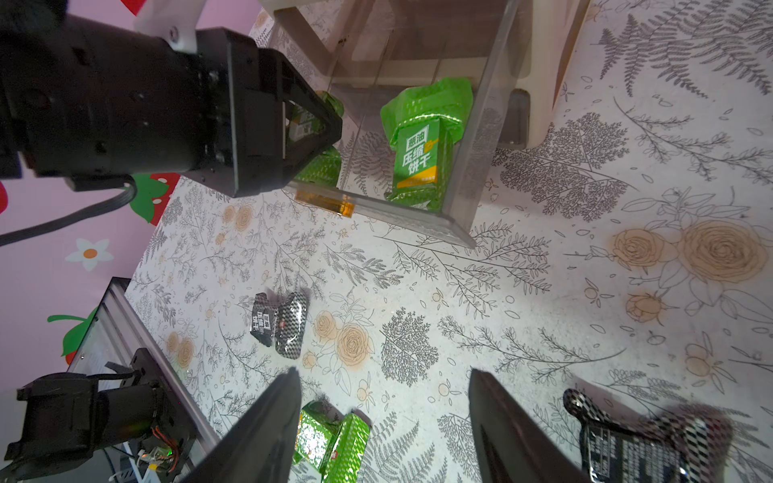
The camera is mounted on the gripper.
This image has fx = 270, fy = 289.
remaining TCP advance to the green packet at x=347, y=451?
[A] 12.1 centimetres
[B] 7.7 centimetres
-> B
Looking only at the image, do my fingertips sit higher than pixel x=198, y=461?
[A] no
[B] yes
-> B
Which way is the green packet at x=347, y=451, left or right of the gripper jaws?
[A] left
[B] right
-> A
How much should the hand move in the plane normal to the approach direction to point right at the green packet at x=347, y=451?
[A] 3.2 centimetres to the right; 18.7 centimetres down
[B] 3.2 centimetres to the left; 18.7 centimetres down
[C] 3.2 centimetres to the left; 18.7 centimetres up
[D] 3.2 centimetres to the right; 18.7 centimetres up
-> B
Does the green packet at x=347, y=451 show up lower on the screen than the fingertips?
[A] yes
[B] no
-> A
